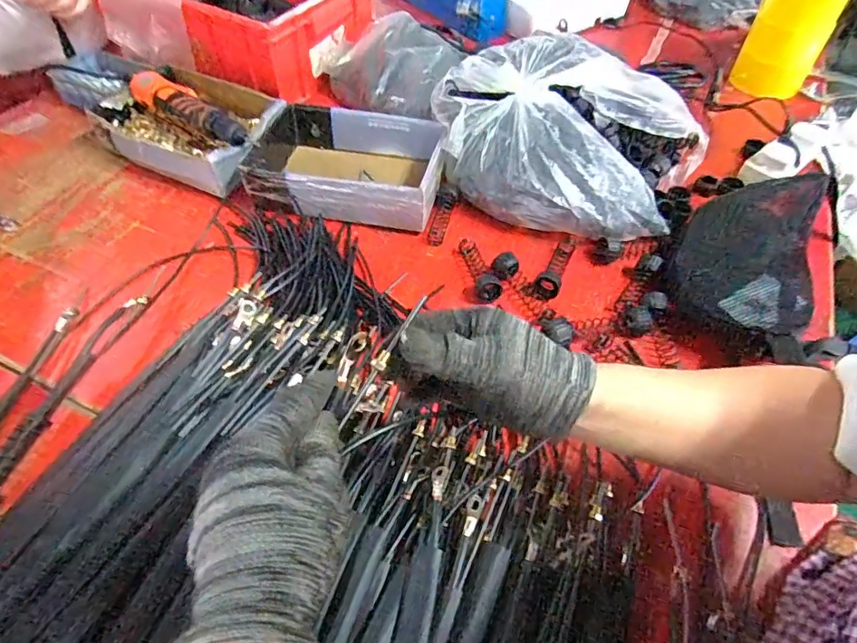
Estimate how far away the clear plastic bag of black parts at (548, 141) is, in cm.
70.8
